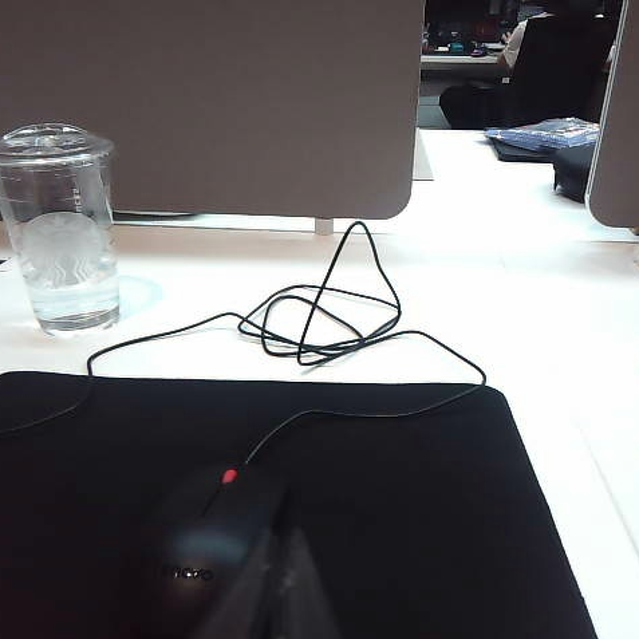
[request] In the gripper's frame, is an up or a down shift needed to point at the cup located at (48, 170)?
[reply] down
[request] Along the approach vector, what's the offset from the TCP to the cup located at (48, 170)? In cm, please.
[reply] ~35.3 centimeters
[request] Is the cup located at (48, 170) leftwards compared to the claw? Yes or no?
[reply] yes
